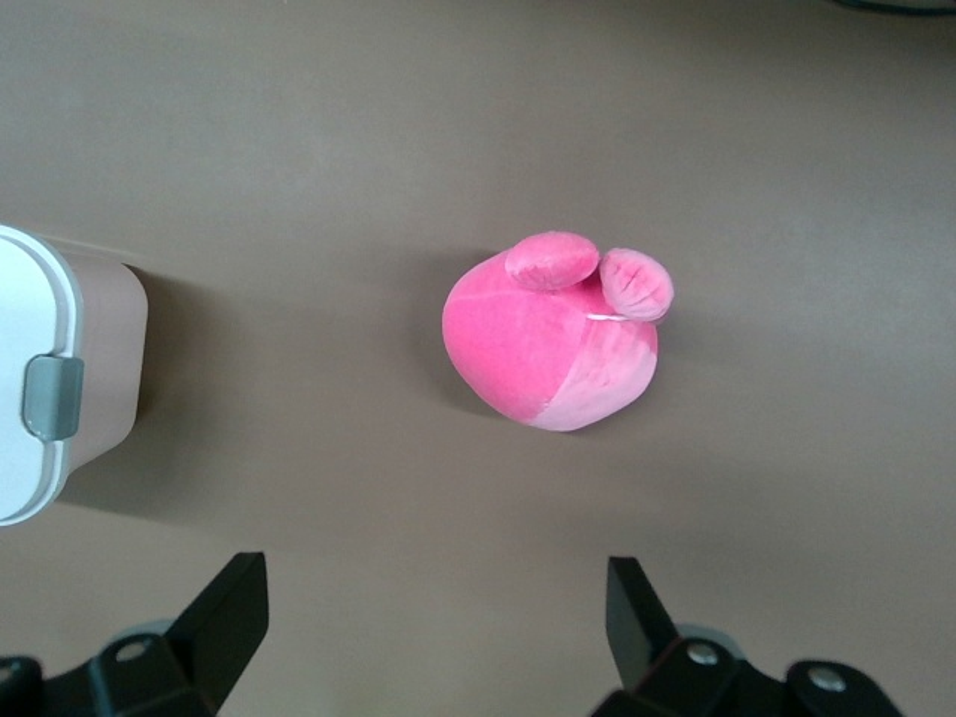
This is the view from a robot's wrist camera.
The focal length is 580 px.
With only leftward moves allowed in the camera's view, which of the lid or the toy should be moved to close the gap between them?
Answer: the toy
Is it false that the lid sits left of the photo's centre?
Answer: no
